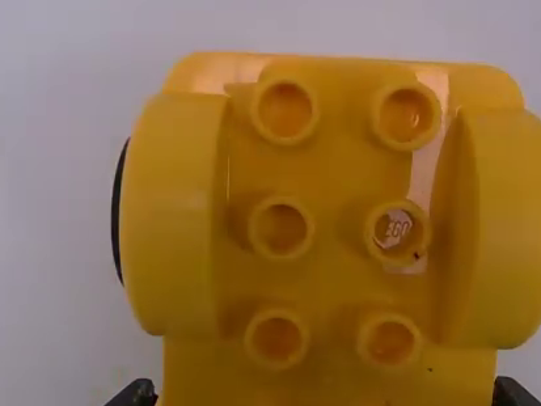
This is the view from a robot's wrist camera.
Judging by eye, the surface at (x=277, y=299) is 7.5 centimetres from the camera.
In this image, the depth of the surface at (x=515, y=130) is roughly 6.6 centimetres.
The distance from the camera to the surface at (x=384, y=228) is 7.2 centimetres.
